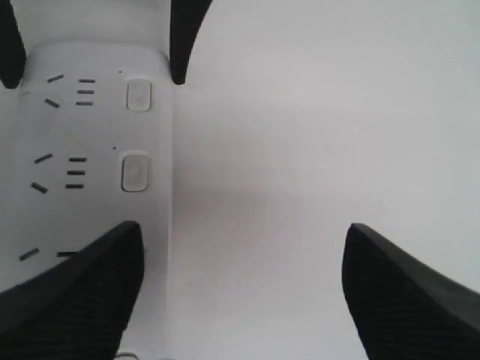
Prompt: Roughly how long would you say the switch at 136,165 is?
Response: 18 mm

Prompt: If I'm looking through this camera, how far away is the switch at 136,165?
Response: 171 mm

